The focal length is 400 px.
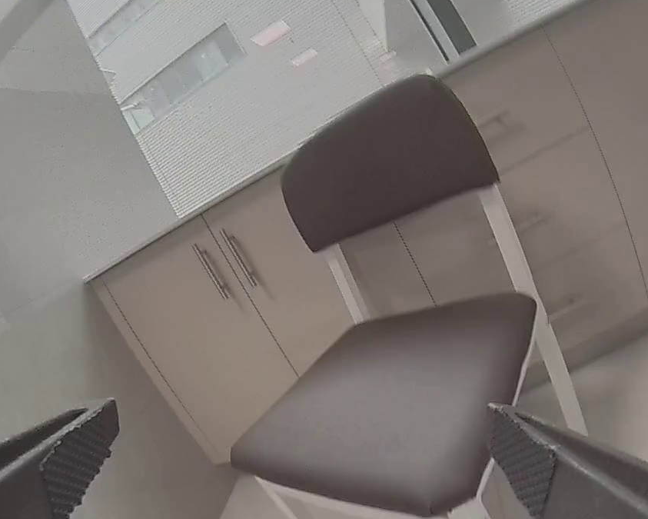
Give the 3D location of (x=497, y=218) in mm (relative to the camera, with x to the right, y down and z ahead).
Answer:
(261, -57, 571)

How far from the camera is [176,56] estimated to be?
131.2cm

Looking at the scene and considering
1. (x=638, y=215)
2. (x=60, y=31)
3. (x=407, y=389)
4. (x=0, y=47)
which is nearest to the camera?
(x=407, y=389)

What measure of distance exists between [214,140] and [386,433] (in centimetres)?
124.3

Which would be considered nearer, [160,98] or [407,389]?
[407,389]

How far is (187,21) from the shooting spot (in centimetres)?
126.2

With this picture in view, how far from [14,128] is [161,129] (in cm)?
58.7

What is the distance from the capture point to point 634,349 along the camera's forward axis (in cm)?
83.8

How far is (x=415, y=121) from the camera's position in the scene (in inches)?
21.99

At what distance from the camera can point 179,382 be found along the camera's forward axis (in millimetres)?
1041

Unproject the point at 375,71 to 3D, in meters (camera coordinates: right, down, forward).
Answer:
(0.176, -0.610, 1.211)

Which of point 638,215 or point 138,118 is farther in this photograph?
point 138,118

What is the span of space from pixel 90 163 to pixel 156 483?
3.260ft

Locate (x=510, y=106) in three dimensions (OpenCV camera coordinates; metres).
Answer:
(0.365, -0.287, 0.698)

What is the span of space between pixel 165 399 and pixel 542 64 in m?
1.242

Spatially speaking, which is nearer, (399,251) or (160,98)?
(399,251)

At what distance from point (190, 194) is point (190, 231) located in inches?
25.80

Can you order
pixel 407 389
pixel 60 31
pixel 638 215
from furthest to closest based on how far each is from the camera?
1. pixel 60 31
2. pixel 638 215
3. pixel 407 389

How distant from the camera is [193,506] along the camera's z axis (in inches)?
38.70

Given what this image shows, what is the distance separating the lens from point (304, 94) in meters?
1.278

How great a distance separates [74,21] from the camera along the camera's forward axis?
4.285ft

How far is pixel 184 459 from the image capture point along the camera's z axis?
3.391ft

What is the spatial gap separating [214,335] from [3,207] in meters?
0.632
